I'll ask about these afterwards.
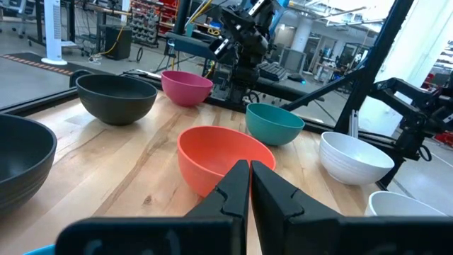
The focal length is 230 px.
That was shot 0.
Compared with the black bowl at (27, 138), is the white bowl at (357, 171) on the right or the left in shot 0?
right
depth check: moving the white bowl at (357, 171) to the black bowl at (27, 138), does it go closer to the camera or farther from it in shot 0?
closer
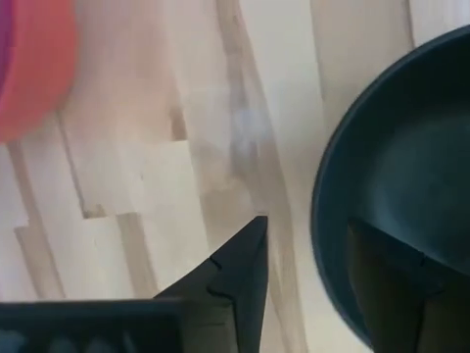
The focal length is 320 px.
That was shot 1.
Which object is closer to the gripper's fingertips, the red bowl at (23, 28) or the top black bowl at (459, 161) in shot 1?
the top black bowl
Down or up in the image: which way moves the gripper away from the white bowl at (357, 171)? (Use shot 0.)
up
